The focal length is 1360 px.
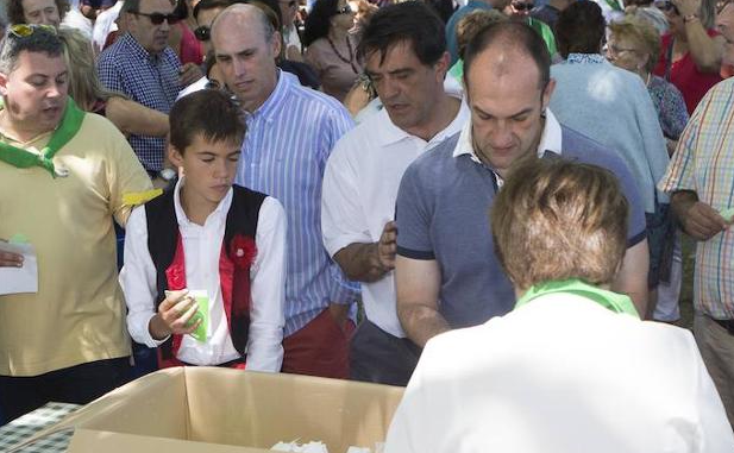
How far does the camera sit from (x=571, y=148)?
328 centimetres

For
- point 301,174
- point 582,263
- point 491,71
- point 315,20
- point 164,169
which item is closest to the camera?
point 582,263

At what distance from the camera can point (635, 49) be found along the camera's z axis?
6.60m

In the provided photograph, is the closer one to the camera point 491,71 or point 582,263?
point 582,263

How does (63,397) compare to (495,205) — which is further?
(63,397)

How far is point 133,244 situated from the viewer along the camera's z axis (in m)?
3.79

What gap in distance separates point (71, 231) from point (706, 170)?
1.97 metres

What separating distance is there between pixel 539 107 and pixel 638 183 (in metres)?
1.89

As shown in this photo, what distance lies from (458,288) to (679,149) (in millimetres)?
1379

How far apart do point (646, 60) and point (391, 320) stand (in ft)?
10.7

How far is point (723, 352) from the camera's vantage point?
411 centimetres

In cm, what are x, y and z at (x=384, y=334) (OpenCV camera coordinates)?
(5, 31, 389)

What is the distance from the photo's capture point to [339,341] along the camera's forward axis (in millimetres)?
4318

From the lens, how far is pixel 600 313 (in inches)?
75.6

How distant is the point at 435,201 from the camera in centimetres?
329

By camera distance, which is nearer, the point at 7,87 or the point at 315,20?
the point at 7,87

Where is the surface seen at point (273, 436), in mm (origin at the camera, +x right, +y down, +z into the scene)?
(-224, 501, 3227)

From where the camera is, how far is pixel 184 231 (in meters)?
3.76

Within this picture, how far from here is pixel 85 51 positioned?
5.95 meters

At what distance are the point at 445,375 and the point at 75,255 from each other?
2487mm

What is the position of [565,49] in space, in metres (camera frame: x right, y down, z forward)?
(0.88, -0.79, 6.05)

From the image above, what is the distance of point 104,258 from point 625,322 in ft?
8.71

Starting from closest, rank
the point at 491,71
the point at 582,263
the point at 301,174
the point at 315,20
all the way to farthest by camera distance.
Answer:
the point at 582,263 < the point at 491,71 < the point at 301,174 < the point at 315,20
